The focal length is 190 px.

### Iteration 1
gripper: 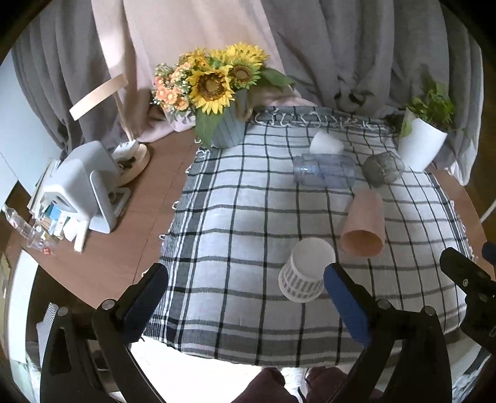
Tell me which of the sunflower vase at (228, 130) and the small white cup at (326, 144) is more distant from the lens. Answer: sunflower vase
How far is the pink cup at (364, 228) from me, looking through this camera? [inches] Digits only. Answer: 9.2
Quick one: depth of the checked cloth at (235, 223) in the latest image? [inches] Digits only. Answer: 13.7
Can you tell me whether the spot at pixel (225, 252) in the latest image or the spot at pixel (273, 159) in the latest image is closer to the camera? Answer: spot at pixel (225, 252) in the latest image

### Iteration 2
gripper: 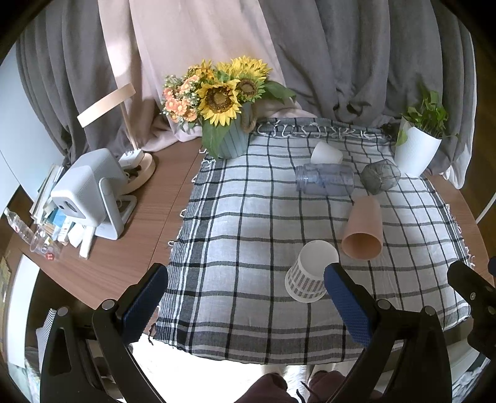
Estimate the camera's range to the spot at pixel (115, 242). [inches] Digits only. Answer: 15.3
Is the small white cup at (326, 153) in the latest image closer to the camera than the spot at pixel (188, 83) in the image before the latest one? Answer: No
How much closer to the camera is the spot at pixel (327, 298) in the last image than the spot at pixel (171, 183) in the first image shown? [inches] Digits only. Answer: 7.4
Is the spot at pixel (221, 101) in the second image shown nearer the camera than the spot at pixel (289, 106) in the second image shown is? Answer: Yes
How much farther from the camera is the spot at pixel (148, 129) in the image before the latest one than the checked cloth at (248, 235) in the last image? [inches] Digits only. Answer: 9.9
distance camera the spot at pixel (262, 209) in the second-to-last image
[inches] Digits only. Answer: 14.2
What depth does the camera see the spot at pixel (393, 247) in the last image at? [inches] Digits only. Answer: 11.5
